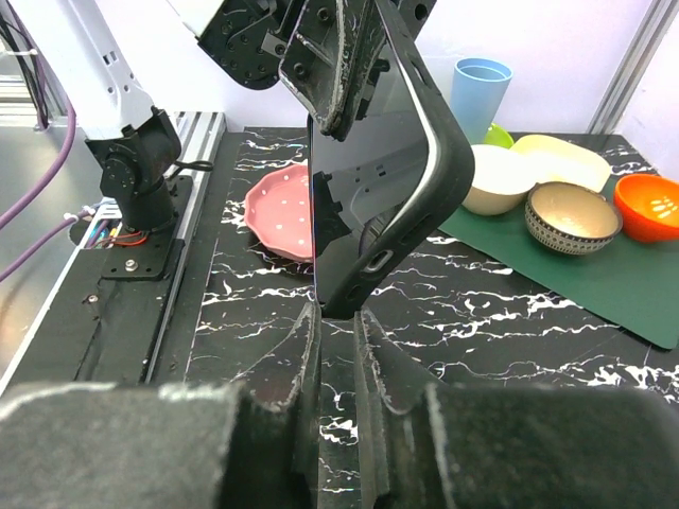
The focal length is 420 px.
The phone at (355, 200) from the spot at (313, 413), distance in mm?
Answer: 76
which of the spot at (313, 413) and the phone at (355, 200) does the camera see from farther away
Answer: phone at (355, 200)
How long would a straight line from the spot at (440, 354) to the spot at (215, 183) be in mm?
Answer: 419
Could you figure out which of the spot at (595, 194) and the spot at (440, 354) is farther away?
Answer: spot at (595, 194)
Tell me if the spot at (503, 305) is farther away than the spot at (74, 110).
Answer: yes
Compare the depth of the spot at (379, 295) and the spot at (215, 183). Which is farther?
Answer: spot at (215, 183)
